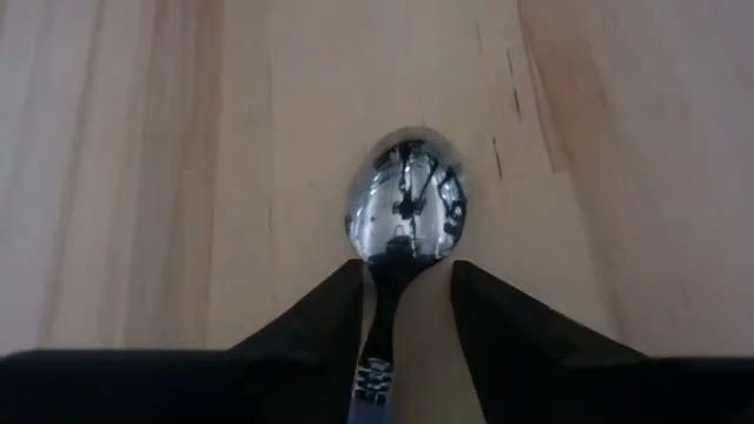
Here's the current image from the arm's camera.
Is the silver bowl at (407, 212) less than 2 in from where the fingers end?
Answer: yes
